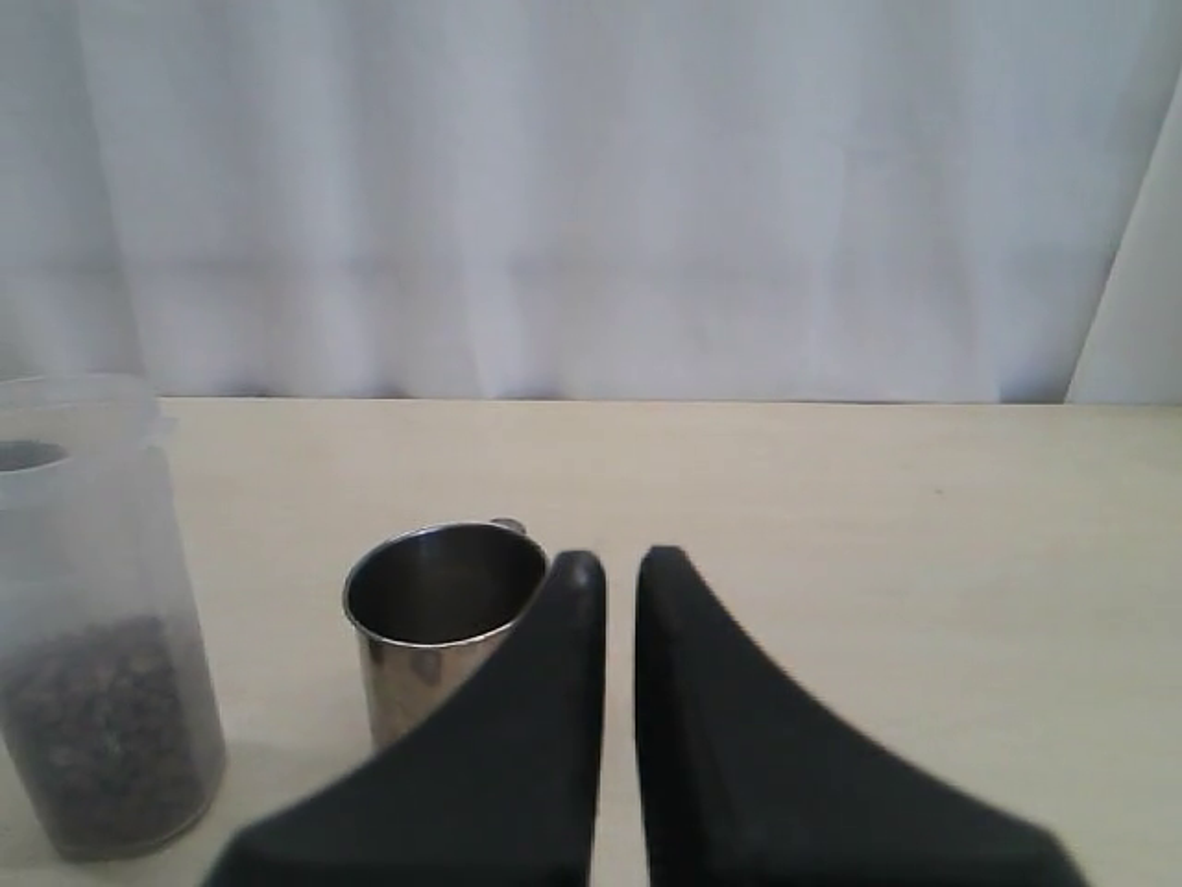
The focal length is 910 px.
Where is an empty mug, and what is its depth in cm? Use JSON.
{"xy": [427, 607], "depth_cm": 40.9}
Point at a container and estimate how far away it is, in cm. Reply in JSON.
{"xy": [95, 629], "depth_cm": 31.5}
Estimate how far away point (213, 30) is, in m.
0.647
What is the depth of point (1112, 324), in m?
0.725
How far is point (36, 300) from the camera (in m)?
0.754
